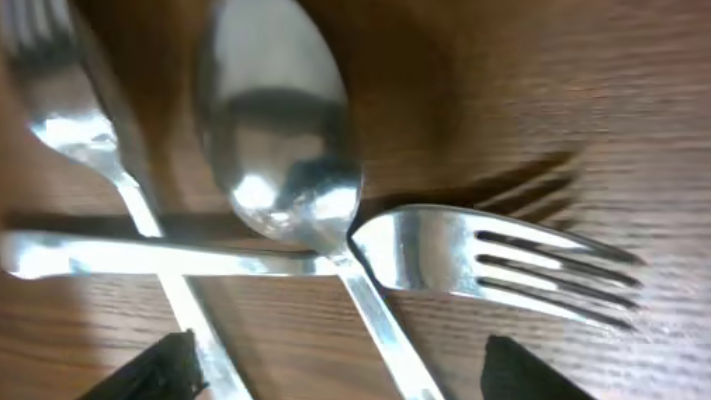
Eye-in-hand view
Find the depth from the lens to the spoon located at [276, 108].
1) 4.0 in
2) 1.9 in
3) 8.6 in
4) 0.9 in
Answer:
1)
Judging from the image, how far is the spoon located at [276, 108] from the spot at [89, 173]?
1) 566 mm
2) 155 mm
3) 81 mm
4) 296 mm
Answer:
3)
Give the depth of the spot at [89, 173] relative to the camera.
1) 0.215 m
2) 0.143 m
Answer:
2)
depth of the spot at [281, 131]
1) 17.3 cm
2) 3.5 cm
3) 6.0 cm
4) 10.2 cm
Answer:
4)
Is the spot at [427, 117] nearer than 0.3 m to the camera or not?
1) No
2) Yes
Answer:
2)
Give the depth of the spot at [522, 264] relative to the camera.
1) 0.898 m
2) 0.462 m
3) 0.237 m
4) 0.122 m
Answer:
4)
